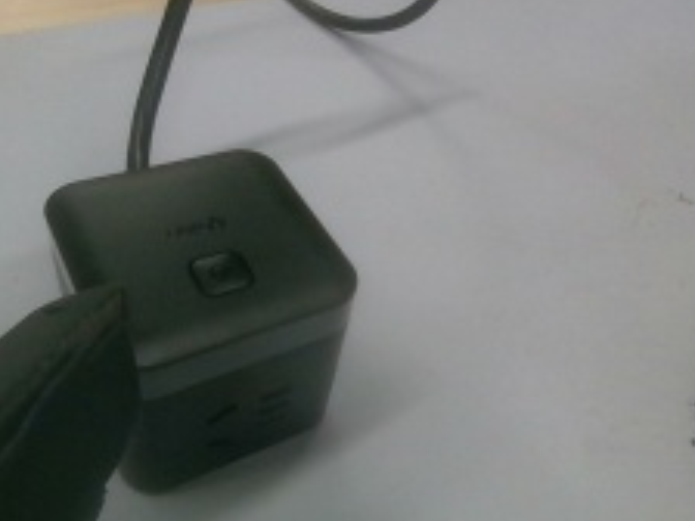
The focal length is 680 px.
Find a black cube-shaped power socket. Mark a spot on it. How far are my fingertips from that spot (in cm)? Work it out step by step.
Where the fingertips would meet: at (411, 318), depth ≈ 11.4 cm
Black cube-shaped power socket: at (197, 231), depth ≈ 15.9 cm
Ahead = object depth - fingertip depth = 15.9 - 11.4 = 4.5 cm
Right of the fingertips ≈ -4.7 cm
Down from the fingertips ≈ -1.7 cm
Distance = √(ahead² + right² + down²) = √(4.5² + (-4.7)² + (-1.7)²) = 6.7 cm
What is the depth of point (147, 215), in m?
0.160
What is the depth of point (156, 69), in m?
0.224
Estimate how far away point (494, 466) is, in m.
0.195
